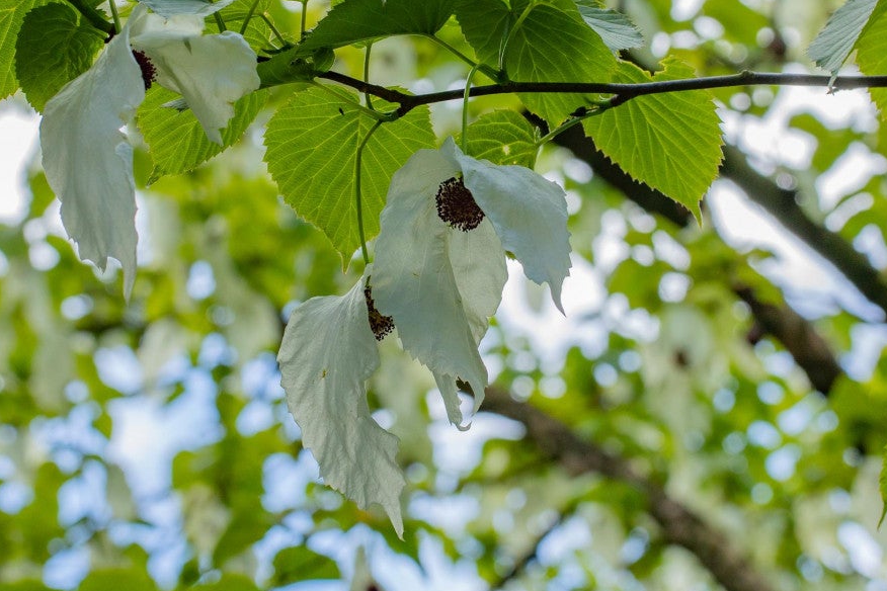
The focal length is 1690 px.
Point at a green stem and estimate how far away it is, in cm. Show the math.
Position in the image: (358, 192)
Edges: (363, 263), (377, 117)
Apparent span = √((377 − 363)² + (263 − 117)²) = 147 px
Real span ≈ 6.9 cm
Distance = focal length × real span ÷ apparent span = 1690 × 6.9 ÷ 147 = 79.3 cm
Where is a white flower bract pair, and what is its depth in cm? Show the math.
Position in the image: (419, 305)
Edges: (317, 458), (517, 167)
Apparent span = √((517 − 317)² + (458 − 167)²) = 353 px
Real span ≈ 15.5 cm
Distance = focal length × real span ÷ apparent span = 1690 × 15.5 ÷ 353 = 74.2 cm
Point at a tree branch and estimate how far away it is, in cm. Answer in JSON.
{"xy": [866, 79], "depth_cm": 79.6}
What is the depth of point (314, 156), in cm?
82.1
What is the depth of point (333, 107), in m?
0.808
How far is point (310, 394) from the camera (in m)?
0.755
